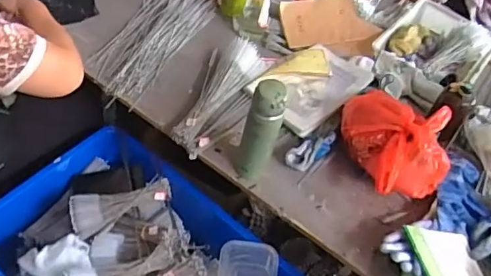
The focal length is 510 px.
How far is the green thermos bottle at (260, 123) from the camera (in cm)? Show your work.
Edges: (275, 79), (247, 180)
Actual size ~ 19.4 cm
Size in pixels = sqrt((275 - 247)**2 + (180 - 79)**2) = 105 px
Depth = focal length * actual size / size in pixels = 510 * 19.4 / 105 = 94.2 cm
